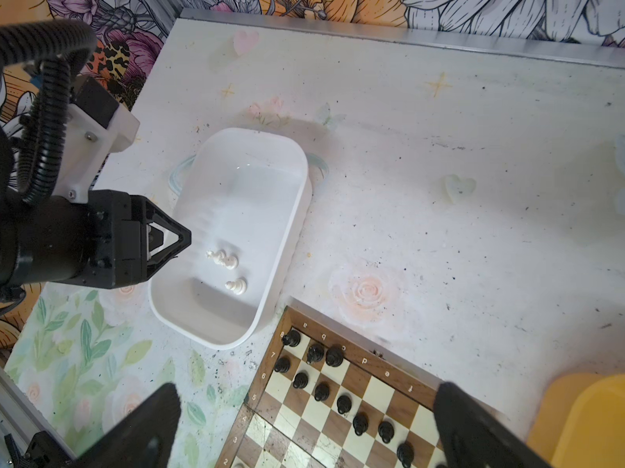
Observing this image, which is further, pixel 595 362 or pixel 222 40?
pixel 222 40

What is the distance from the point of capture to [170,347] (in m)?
0.368

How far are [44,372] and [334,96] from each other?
63.4 centimetres

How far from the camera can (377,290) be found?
31.2 cm

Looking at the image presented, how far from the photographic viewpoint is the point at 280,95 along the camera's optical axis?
1.392 feet

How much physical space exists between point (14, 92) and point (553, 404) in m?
0.790

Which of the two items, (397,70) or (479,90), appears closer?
(479,90)

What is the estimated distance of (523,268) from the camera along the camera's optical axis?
280 mm

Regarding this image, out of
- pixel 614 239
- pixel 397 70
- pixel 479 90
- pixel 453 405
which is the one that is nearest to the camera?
pixel 453 405

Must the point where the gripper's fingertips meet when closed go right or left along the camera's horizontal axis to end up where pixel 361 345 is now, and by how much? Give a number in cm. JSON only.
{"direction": "right", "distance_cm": 6.0}

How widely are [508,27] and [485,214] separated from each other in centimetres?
24.3

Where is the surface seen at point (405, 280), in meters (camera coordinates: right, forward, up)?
(0.108, 0.307, -0.052)

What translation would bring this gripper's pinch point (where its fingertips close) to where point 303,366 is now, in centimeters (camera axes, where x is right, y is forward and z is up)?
(-0.8, 20.6, -9.0)

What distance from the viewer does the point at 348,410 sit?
10.63 inches

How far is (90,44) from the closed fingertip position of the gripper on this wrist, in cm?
17.6

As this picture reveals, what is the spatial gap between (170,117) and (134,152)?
3.56 inches

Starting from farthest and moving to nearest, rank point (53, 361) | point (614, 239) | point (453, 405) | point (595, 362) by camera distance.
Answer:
point (53, 361) → point (614, 239) → point (595, 362) → point (453, 405)

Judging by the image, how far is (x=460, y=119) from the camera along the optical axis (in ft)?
1.108

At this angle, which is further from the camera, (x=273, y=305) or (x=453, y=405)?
(x=273, y=305)

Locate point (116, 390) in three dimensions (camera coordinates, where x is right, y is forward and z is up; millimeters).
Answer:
(-293, 376, -220)

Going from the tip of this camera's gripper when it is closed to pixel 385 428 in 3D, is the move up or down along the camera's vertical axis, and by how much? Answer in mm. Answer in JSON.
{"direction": "down", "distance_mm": 129}

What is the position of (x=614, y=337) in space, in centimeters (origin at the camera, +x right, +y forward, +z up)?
(28.3, 24.7, -9.1)

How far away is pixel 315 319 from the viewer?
322 millimetres

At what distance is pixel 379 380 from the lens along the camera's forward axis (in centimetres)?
27.4

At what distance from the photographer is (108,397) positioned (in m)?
0.377

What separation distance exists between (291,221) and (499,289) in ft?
0.763

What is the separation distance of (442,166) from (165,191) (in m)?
0.423
